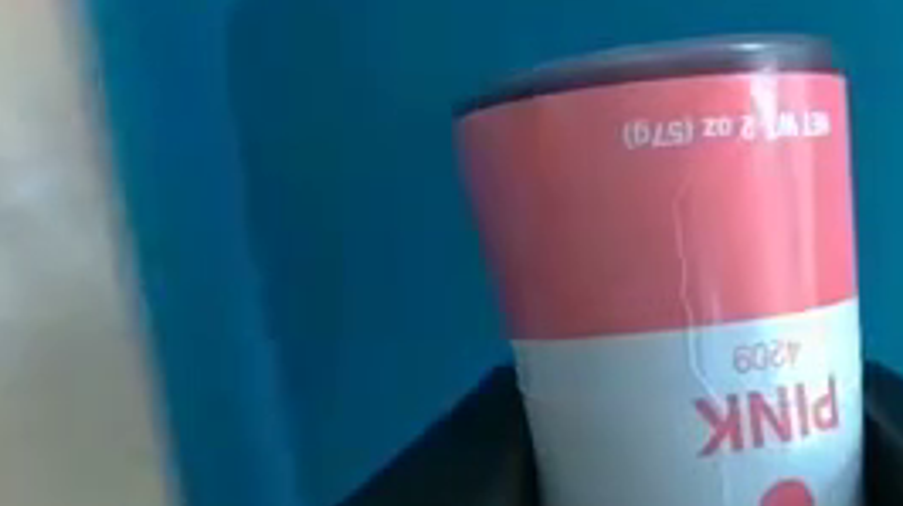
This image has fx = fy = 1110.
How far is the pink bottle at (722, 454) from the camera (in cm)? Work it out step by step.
True size ≈ 2.5 cm
Edge pixels: (541, 473), (859, 441)
Apparent size = √((859 - 541)² + (473 - 441)²) = 320 px
Distance = focal length × true size / apparent size = 1110 × 2.5 / 320 = 8.7 cm
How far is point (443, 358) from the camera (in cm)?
16.0
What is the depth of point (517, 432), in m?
0.090
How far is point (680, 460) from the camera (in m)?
0.082
